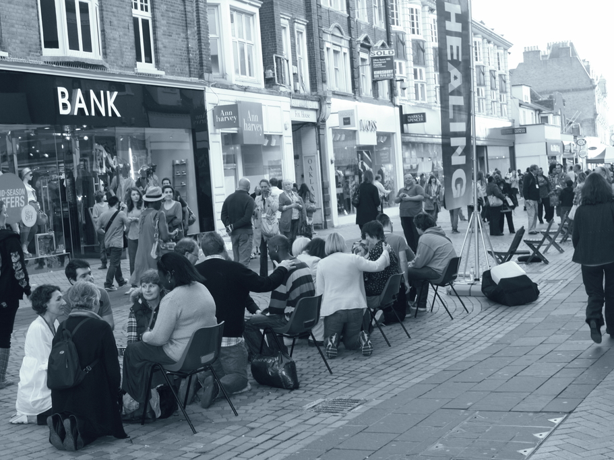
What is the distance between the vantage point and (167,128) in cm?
2032

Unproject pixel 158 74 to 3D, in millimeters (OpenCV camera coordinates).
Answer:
(-3586, -3766, 19788)

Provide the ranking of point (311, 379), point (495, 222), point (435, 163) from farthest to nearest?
point (435, 163) > point (495, 222) > point (311, 379)

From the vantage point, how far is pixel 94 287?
616cm

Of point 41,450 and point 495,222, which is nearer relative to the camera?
point 41,450

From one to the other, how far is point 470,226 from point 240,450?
7965 mm

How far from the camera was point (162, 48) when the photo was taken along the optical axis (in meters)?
20.0

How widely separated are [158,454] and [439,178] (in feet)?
114

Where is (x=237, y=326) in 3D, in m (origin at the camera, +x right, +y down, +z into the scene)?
(-0.62, 0.87, 7.31)

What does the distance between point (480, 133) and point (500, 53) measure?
988cm

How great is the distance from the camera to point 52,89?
16.7 metres

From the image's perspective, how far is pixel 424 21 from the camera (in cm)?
4204

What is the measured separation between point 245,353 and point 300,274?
4.38 feet

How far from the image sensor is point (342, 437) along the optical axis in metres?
5.81

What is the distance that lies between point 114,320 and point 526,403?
21.7 feet

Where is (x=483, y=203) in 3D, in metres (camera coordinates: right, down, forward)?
(5.02, -0.77, 23.32)

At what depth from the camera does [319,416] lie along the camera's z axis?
6450mm

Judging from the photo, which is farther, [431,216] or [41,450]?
[431,216]

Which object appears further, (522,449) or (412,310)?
(412,310)

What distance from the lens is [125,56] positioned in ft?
61.4

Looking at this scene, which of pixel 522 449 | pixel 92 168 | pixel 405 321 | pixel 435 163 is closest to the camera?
pixel 522 449

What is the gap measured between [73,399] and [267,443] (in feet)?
4.78

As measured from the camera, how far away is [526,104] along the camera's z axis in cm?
6575
